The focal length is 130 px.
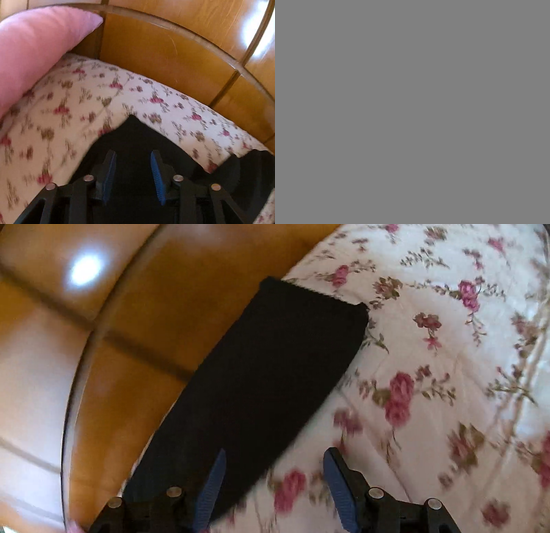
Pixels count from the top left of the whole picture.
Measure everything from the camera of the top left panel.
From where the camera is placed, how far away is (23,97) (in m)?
0.16

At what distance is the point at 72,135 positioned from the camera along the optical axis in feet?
0.51

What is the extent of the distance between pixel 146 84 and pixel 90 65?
138 millimetres

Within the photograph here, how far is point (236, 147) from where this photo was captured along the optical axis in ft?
0.79

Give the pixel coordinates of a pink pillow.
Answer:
(20,45)

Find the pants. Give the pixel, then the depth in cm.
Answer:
(136, 140), 17.9 cm

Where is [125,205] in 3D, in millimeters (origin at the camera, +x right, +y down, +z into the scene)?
(-12, 104, 117)

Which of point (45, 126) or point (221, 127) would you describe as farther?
point (221, 127)

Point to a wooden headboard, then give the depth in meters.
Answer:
(157, 52), 0.279 meters

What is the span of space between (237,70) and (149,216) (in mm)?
355

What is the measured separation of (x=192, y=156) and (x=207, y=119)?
0.12m

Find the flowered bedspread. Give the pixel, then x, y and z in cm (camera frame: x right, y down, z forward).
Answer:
[62,106], at (-11.8, -0.9, 18.0)

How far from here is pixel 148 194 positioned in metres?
0.13

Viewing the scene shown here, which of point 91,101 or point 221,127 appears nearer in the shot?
point 91,101

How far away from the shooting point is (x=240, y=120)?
0.33 meters

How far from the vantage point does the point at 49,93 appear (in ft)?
0.61

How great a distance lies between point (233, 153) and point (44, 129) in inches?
14.51

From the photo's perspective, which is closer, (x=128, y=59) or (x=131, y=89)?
(x=131, y=89)

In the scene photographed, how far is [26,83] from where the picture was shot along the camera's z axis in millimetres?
136

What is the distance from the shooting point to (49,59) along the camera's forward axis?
16.3cm

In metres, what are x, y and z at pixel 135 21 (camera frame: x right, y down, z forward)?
(-0.002, -0.203, 0.236)
